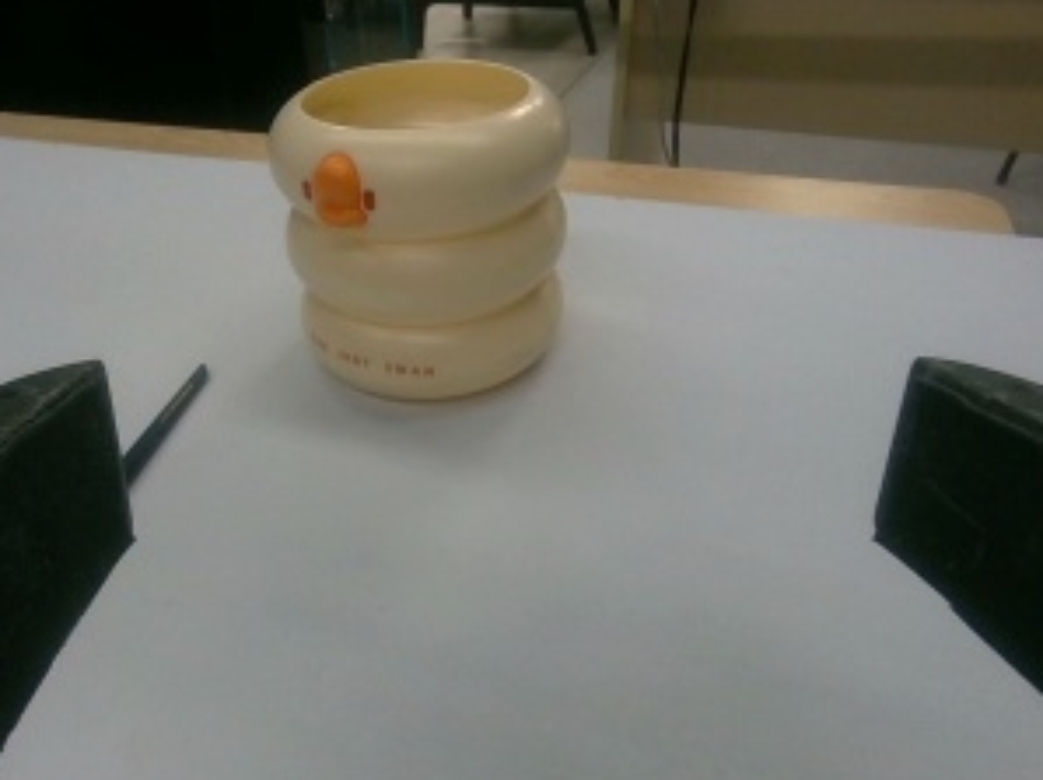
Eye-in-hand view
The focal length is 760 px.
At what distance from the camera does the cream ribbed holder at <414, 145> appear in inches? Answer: 8.9
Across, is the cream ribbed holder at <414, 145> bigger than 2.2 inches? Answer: Yep.
